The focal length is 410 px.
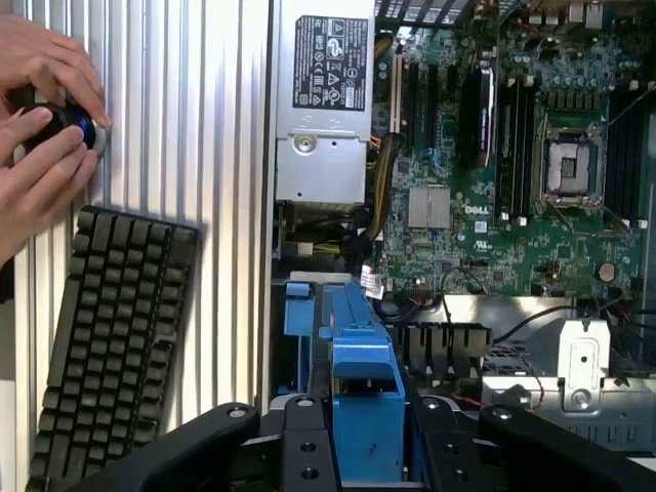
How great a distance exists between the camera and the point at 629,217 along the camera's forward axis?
438 mm

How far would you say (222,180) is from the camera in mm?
452

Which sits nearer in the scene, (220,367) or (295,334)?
(295,334)

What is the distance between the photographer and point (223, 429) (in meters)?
0.093

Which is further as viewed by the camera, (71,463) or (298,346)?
(71,463)

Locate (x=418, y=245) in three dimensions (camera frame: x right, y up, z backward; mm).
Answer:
(99, 6, -439)

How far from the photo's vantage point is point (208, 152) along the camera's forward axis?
1.477 ft

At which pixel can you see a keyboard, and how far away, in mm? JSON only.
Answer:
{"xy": [104, 339], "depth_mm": 421}

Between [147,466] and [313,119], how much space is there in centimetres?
24.5

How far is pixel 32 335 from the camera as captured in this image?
446 millimetres

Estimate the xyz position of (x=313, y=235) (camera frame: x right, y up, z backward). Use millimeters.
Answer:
(-14, 15, -389)

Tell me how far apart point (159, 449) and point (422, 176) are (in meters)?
0.397

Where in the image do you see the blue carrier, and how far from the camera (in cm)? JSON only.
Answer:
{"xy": [366, 394], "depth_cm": 11.5}

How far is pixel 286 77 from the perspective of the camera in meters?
0.280

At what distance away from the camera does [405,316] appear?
43.5cm

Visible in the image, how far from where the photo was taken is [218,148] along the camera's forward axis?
0.450 metres

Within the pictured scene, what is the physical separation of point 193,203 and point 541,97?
40.2 centimetres

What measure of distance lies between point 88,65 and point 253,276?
27.5 centimetres

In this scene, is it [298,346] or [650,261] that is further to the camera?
[650,261]
